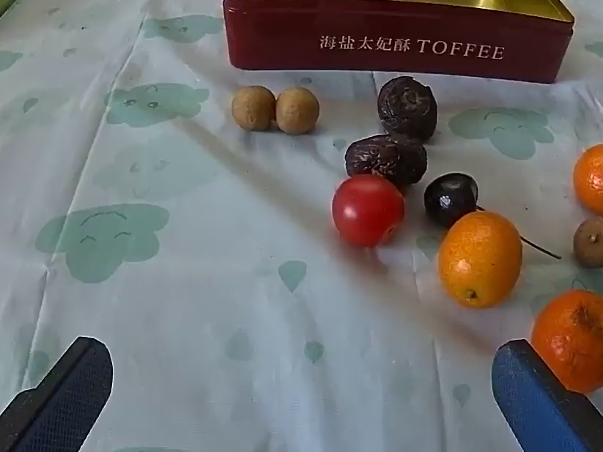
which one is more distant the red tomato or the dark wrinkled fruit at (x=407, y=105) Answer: dark wrinkled fruit
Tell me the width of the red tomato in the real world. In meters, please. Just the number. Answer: 0.030
